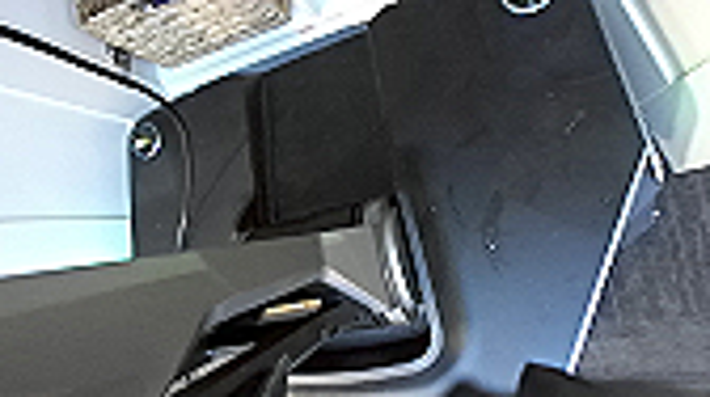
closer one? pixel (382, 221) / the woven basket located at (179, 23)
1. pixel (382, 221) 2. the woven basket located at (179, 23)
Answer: 1.
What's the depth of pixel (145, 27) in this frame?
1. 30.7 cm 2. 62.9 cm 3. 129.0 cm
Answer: 2.
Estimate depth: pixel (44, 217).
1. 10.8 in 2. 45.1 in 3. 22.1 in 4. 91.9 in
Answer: 3.
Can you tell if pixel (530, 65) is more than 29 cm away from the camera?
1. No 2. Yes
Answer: 2.
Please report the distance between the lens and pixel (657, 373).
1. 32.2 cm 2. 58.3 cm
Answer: 2.
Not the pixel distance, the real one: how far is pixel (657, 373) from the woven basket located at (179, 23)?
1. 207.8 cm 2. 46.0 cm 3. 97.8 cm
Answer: 3.
